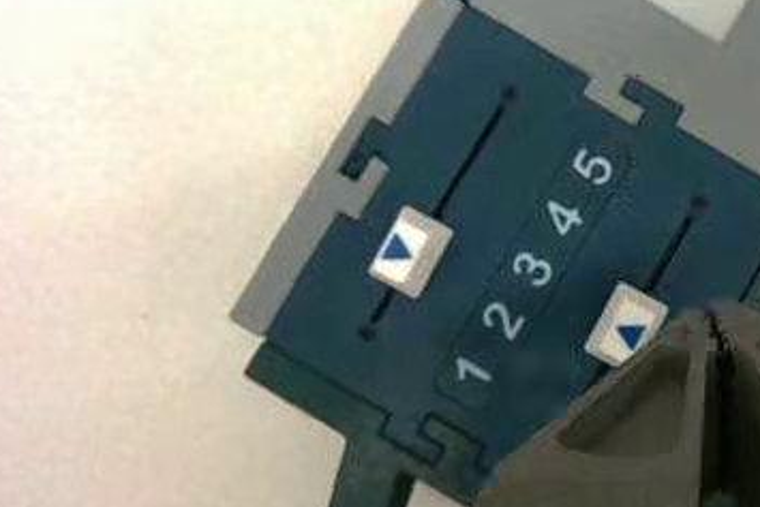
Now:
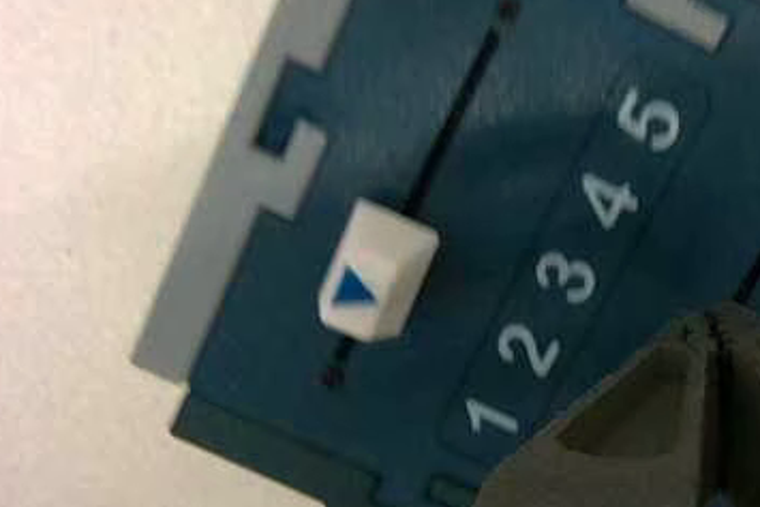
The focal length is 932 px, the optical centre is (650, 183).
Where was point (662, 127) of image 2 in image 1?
[601, 171]
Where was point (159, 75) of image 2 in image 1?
[240, 185]
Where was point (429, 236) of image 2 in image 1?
[446, 233]
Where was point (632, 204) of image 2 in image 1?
[579, 220]
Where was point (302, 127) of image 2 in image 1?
[374, 161]
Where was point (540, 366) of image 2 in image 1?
[510, 332]
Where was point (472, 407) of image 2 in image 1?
[460, 362]
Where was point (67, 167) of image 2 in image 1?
[155, 251]
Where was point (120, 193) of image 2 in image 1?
[192, 273]
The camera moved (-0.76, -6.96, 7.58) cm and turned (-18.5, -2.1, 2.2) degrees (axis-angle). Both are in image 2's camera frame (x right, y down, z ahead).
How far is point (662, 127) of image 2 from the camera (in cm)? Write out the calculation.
Match in image 1: (601, 171)
Lens distortion: small
With the camera's turn undone = (601, 171) rotated by (18.5, 2.1, -2.2) degrees = (627, -141)
Disparity in y = -141 - 127 = -268 px
Pixels from centre = -141 - 183 = -324 px
Depth = (focal length · move down - pixels from centre · move ahead) / disparity = (932 · (-6.96) - (-324) · 7.58) / (-268) = (-6486.72 - (-2455.92)) / (-268) = -4030.8 / (-268) = 15.0 cm
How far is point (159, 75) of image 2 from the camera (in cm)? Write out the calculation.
Match in image 1: (240, 185)
Lens distortion: small
With the camera's turn undone = (240, 185) rotated by (18.5, 2.1, -2.2) degrees = (255, -108)
Disparity in y = -108 - 75 = -183 px
Pixels from centre = -108 - 183 = -291 px
Depth = (focal length · move down - pixels from centre · move ahead) / disparity = (932 · (-6.96) - (-291) · 7.58) / (-183) = (-6486.72 - (-2205.78)) / (-183) = -4280.94 / (-183) = 23.4 cm
